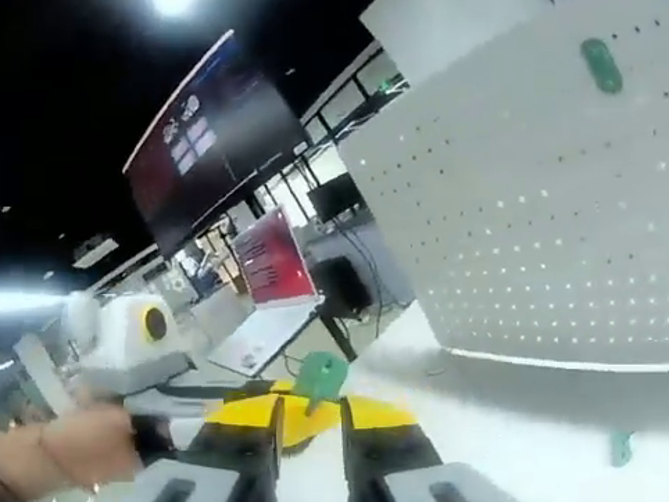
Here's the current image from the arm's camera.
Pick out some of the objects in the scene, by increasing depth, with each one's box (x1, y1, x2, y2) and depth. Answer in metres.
- large black display screen: [124, 32, 305, 255], 0.600 m
- laptop: [208, 208, 323, 377], 0.793 m
- black computer monitor: [308, 173, 364, 222], 2.968 m

